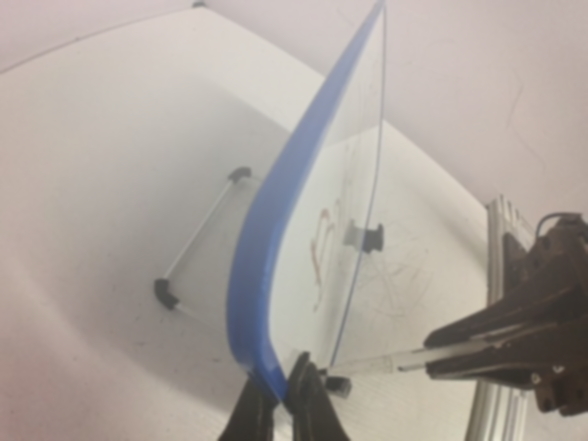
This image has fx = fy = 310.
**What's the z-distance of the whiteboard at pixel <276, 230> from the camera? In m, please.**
0.042 m.

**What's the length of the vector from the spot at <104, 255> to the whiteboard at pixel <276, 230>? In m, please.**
0.228 m.

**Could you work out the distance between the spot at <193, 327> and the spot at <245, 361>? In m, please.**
0.194 m.

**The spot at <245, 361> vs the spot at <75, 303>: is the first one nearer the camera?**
Yes.

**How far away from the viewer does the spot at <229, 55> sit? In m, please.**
0.448 m.

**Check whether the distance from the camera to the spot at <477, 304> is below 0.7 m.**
Yes.

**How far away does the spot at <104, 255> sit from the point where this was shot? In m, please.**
0.218 m.

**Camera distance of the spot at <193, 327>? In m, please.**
0.218 m.

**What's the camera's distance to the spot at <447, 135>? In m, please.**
0.509 m.

